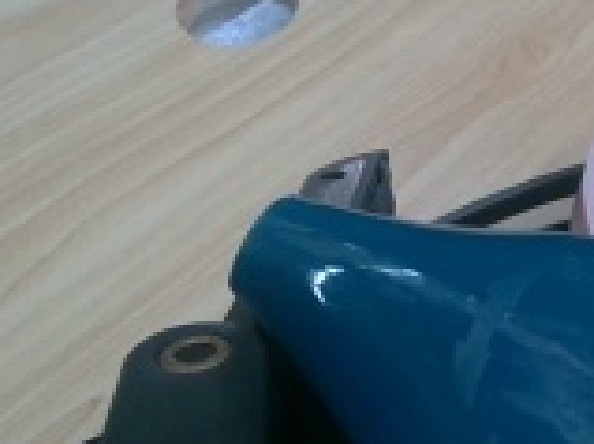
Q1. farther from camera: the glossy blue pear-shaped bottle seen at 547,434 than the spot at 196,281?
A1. no

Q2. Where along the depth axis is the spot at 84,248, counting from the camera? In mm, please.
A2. 280

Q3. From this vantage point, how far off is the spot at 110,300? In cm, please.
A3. 26.7

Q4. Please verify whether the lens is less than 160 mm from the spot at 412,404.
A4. yes

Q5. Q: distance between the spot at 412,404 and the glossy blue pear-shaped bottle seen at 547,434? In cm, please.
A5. 1.3

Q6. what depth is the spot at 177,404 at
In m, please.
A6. 0.070

